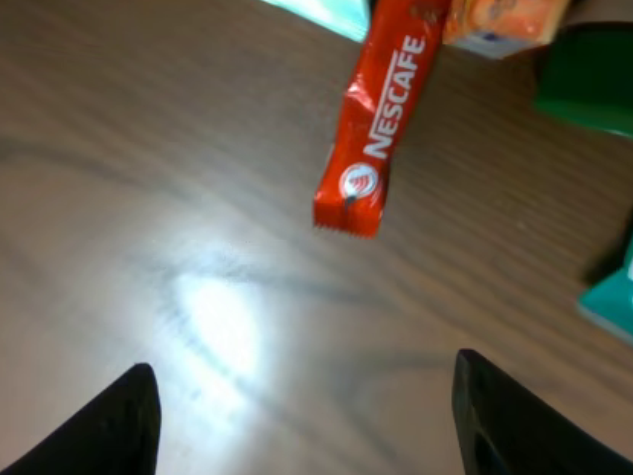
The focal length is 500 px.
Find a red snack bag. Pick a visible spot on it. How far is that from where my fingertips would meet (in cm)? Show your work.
Where the fingertips would meet: pixel (293, 401), depth ≈ 9.5 cm
Red snack bag: pixel (401, 43), depth ≈ 18.4 cm
Forward = object depth - fingertip depth = 18.4 - 9.5 = 8.9 cm
Right of the fingertips ≈ 4.0 cm
Down from the fingertips ≈ -10.0 cm
Straight-line distance = sqrt(forward^2 + right^2 + down^2) = sqrt(8.9^2 + 4.0^2 + (-10.0)^2) = 14.0 cm
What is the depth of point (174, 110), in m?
0.215
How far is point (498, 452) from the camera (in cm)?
8.1
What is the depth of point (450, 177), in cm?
20.6
